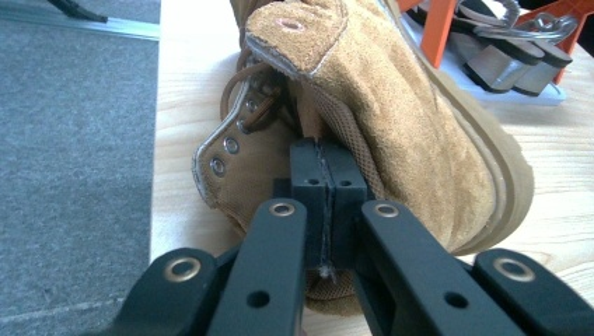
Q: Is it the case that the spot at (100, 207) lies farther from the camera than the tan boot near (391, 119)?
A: yes
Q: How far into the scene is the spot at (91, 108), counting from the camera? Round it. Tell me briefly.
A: Maybe 89 cm.
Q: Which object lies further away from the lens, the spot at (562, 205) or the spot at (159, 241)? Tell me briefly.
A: Probably the spot at (562, 205).
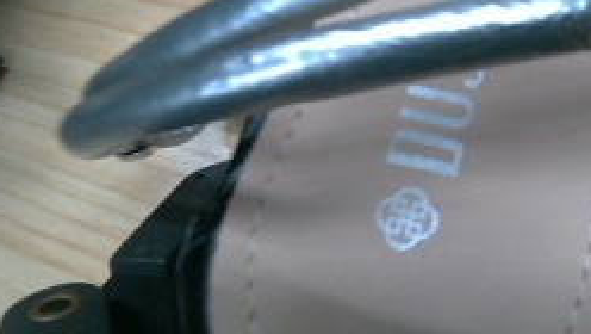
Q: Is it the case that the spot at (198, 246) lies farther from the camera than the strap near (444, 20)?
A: yes
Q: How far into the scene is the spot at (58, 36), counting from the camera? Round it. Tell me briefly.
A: Maybe 16 cm.
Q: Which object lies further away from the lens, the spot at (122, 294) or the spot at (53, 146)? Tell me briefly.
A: Probably the spot at (53, 146).
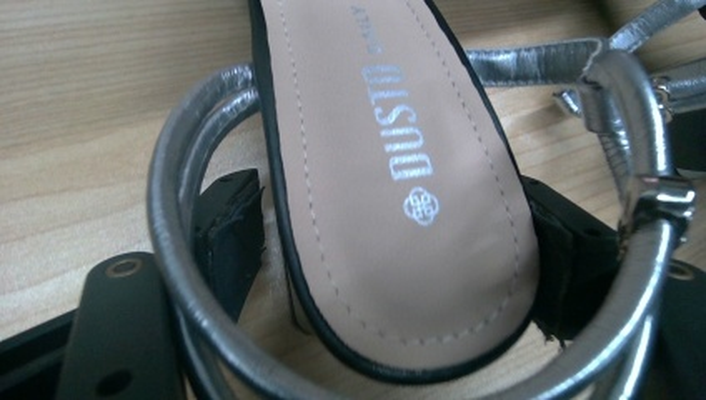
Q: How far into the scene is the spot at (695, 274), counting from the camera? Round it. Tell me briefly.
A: Maybe 7 cm.
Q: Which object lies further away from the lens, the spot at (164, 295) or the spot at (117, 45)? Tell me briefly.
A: Probably the spot at (117, 45).
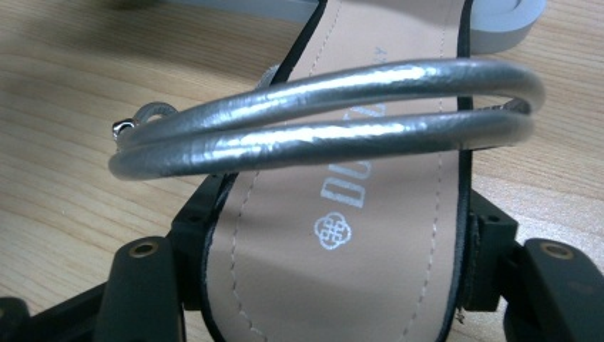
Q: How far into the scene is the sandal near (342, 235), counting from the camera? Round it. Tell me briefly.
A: Maybe 6 cm.
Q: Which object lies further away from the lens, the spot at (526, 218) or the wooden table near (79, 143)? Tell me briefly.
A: Probably the wooden table near (79, 143).
